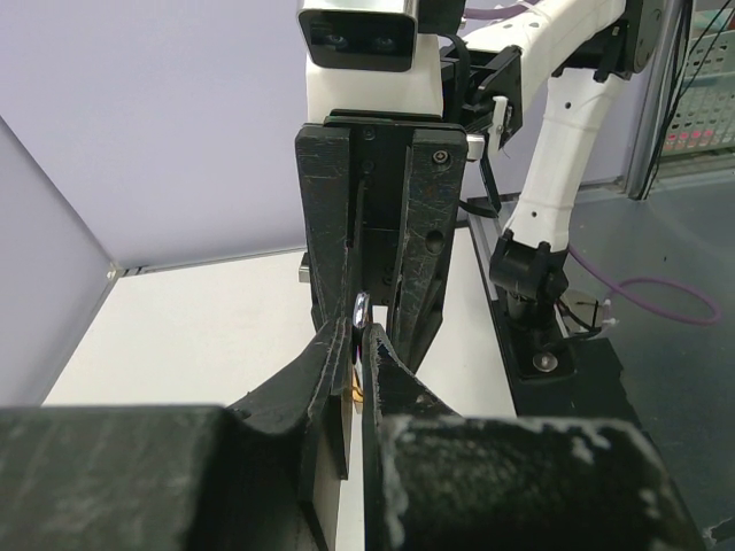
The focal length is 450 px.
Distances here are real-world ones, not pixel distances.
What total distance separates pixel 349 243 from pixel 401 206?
0.030 metres

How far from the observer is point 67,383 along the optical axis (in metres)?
0.710

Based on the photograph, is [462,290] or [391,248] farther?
[462,290]

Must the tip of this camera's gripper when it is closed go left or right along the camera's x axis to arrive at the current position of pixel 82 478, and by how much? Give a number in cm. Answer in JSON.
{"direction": "left", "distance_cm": 1.6}

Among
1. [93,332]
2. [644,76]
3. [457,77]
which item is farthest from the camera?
[93,332]

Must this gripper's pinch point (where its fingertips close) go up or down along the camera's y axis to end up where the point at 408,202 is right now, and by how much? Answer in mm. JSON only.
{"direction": "up", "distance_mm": 48}

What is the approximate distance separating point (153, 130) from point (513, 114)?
0.659 metres

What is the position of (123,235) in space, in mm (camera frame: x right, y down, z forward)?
(-505, -89, 904)

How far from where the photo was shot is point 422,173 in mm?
182

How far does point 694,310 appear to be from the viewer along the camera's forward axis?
1.975 ft

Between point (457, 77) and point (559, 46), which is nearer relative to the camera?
point (457, 77)

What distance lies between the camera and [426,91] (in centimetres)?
18.4

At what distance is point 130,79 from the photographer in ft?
2.274

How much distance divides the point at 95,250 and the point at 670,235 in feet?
3.454

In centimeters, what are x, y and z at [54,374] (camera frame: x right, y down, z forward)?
(-52.4, 15.6, 73.3)

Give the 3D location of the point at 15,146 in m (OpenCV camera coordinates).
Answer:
(-0.602, -0.225, 0.749)

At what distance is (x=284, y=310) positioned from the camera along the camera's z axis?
29.41 inches

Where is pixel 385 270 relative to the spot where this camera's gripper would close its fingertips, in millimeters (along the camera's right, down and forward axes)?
(11, -21, 72)

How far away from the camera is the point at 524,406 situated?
546 mm

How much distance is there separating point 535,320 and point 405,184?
0.469 meters

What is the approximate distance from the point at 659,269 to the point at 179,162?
804 mm

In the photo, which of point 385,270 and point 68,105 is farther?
point 68,105

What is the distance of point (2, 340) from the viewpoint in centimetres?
68.0

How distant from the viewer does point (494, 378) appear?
58.5 centimetres

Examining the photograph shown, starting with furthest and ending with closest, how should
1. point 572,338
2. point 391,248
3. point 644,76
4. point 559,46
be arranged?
1. point 644,76
2. point 572,338
3. point 559,46
4. point 391,248

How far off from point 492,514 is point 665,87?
33.00 inches

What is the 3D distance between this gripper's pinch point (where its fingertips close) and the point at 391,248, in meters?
0.073
